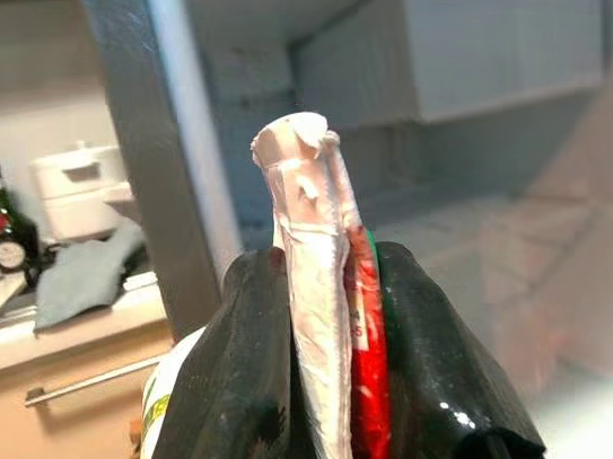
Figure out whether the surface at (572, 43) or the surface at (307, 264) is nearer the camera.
The surface at (307, 264).
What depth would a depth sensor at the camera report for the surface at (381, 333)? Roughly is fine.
66 mm.
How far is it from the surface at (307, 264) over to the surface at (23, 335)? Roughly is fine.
627 mm.
